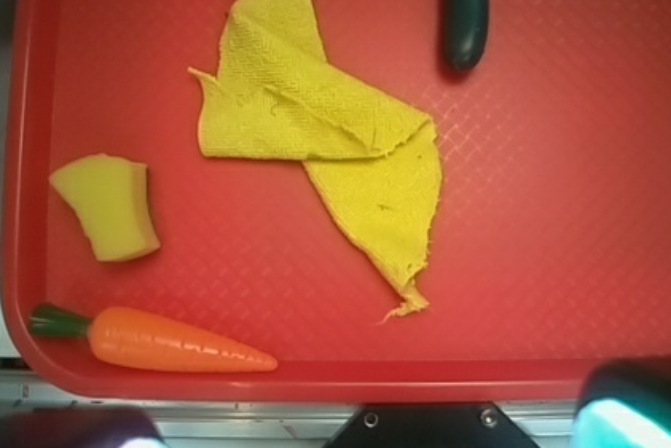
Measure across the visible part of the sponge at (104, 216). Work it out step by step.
Physical span ≈ 5.9 cm
Opposite edges: (95, 156), (111, 260)
Span in pixels = √((111 - 95)² + (260 - 156)²) = 105 px
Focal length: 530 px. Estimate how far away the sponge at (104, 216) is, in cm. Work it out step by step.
Depth = focal length × physical span / span in pixels = 530 × 5.9 / 105 = 29.8 cm
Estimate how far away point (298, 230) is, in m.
0.307
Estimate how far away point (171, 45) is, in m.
0.315
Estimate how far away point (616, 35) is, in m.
0.320
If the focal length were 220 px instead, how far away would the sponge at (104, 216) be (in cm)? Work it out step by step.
Depth = focal length × physical span / span in pixels = 220 × 5.9 / 105 = 12.4 cm
